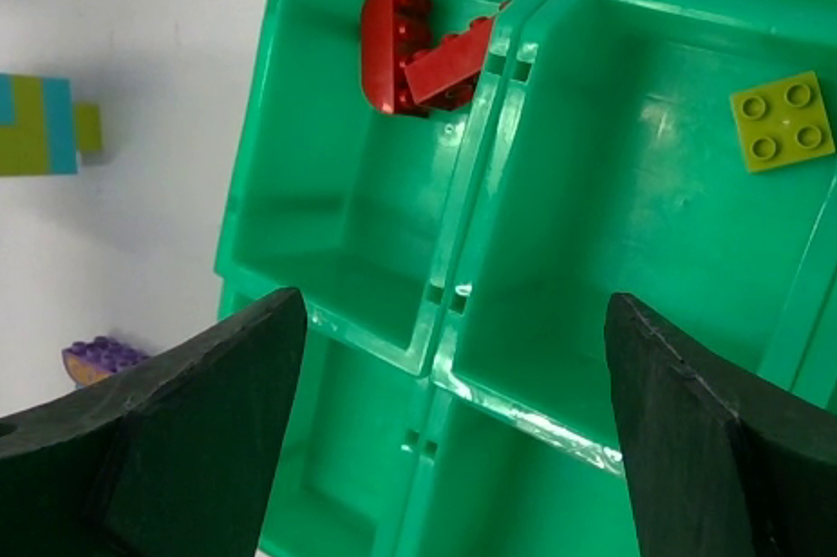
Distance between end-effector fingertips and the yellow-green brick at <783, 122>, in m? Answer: 0.175
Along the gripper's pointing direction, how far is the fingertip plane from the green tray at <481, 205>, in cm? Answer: 8.9
